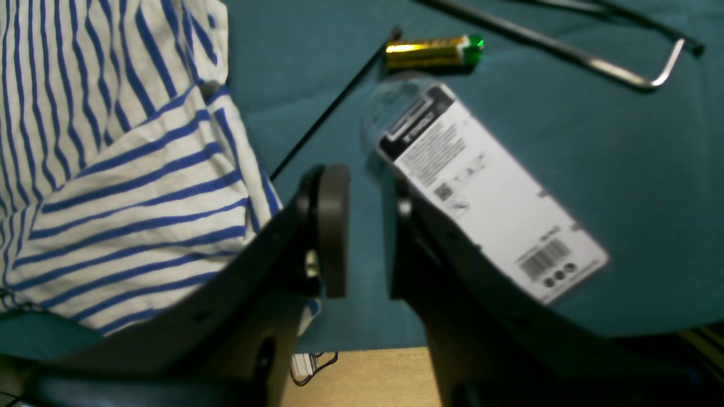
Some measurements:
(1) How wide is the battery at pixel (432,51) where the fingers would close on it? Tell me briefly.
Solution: Probably around 14 mm.
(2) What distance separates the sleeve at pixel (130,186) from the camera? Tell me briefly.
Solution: 204 mm from the camera.
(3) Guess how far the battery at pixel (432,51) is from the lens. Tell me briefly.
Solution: Its depth is about 163 mm.
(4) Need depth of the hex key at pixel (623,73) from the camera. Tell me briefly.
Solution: Roughly 156 mm from the viewpoint.
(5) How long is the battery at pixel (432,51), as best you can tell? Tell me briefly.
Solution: close to 49 mm
